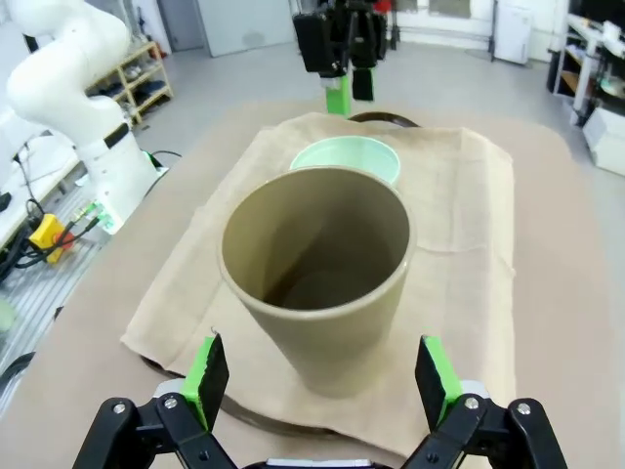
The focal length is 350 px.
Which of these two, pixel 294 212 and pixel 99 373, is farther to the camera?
pixel 99 373

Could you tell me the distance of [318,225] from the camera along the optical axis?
0.665 feet

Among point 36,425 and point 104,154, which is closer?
point 36,425

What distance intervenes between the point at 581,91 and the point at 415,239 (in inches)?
103.88

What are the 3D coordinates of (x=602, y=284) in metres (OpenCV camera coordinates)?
(0.299, 0.044, 0.286)

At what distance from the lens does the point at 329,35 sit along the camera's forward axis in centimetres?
26.4

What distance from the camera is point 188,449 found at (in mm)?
77

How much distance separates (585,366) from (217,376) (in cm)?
30.2

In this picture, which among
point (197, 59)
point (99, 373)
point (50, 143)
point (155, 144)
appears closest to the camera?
point (99, 373)

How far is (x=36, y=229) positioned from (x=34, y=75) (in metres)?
0.347

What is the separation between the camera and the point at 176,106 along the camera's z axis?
279.7 cm

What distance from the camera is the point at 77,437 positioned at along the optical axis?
24.4 centimetres

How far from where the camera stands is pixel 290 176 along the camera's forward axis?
0.180 metres

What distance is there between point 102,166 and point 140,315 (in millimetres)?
358

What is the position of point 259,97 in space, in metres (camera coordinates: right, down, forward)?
(-0.461, -1.159, 2.632)

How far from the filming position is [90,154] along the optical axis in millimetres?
519

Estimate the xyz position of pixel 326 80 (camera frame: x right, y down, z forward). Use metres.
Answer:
(0.008, -0.146, 0.296)

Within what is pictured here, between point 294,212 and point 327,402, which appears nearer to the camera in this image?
point 294,212

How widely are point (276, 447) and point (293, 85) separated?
112.98 inches

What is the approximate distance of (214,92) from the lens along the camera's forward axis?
9.347 ft

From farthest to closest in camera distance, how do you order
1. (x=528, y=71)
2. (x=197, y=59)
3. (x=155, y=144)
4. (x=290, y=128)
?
1. (x=197, y=59)
2. (x=528, y=71)
3. (x=155, y=144)
4. (x=290, y=128)

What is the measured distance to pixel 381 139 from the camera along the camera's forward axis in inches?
18.67

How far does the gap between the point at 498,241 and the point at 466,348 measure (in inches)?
5.16
